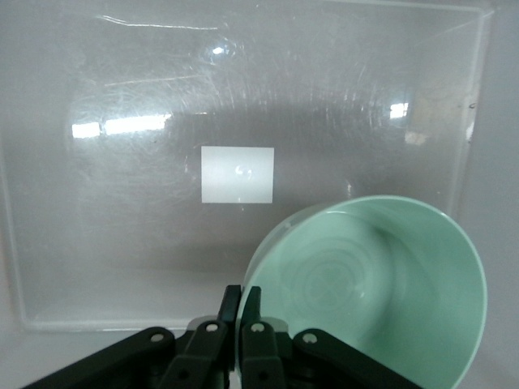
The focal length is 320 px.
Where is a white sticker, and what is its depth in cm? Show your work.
Location: (237, 173)
Endpoints: (201, 175), (272, 175)
Size in the image = 272 - 201 = 71 px
Actual size ≈ 4.5 cm
Depth = focal length · actual size / size in the image = 320 · 4.5 / 71 = 20.3 cm
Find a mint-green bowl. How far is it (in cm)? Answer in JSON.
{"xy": [381, 271], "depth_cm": 19.0}
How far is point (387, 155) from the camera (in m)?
0.207
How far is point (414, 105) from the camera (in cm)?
20.1
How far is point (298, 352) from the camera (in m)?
0.107
